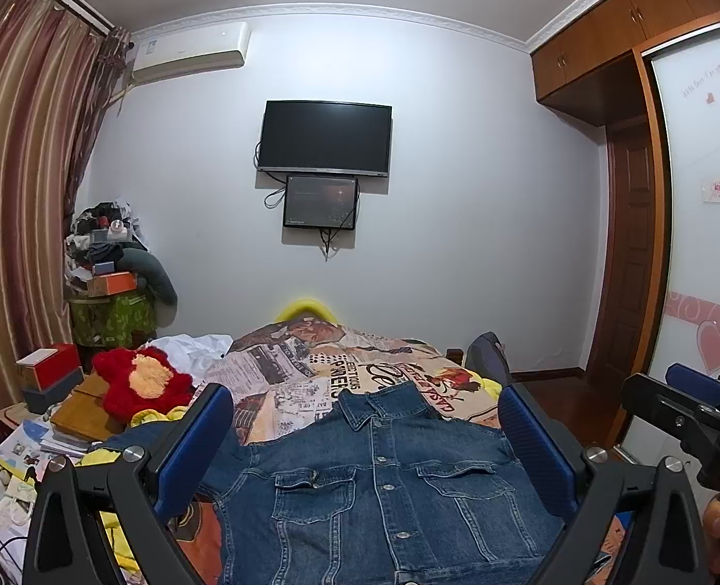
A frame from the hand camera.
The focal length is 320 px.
Query: Depth reading at the printed cover at (323,371)?
[A] 1.5 m [B] 0.9 m
Result: [B]
Query: Which has more distance from the camera: pixel (204,527) or pixel (522,259)?
[A] pixel (522,259) [B] pixel (204,527)
Result: [A]
Query: How far back from the lens is the blue denim jacket at (379,501)?
[A] 0.6 m [B] 0.4 m
Result: [B]
